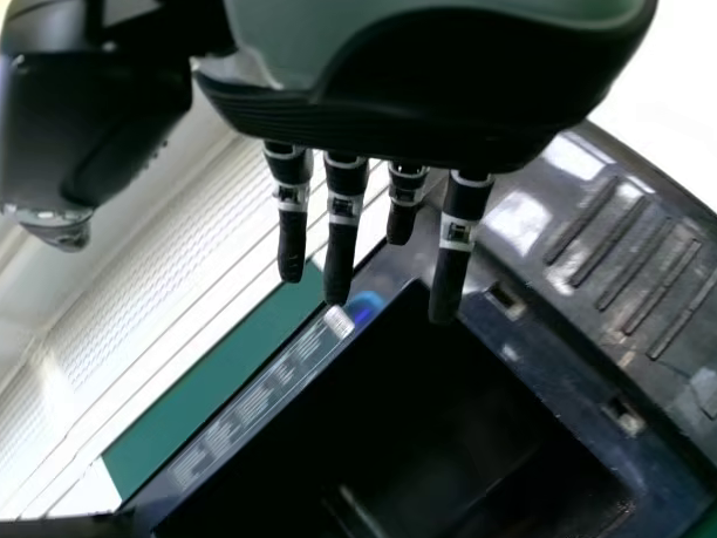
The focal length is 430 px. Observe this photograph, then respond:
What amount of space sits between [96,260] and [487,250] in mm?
1097

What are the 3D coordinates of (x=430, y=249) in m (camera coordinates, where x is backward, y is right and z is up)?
(-0.272, 0.046, 0.013)

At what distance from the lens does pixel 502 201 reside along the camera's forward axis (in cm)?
23.0

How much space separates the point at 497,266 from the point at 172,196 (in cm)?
100.3

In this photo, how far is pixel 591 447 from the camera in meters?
0.200

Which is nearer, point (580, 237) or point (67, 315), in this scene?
point (580, 237)

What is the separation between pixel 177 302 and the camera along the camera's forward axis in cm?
92.1

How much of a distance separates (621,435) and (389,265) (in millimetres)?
175

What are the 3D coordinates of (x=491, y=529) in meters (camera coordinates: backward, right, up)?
(-0.422, 0.149, -0.301)

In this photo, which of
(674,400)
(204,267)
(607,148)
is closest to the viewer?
(674,400)

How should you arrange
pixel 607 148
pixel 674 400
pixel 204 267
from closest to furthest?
1. pixel 674 400
2. pixel 607 148
3. pixel 204 267

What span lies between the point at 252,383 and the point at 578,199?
0.236m

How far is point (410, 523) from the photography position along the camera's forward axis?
50.6 centimetres

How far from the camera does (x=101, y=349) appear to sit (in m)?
0.931

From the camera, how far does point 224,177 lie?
1.018m

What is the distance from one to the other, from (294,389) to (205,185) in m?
0.880

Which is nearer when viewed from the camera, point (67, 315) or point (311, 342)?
point (311, 342)

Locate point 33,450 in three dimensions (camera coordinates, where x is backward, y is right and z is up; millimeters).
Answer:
(-880, -872, -500)

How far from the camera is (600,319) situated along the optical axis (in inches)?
7.49

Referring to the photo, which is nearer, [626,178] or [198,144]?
[626,178]

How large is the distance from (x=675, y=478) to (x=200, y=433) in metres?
0.306

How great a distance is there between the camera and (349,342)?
0.883ft

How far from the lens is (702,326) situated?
0.544 ft
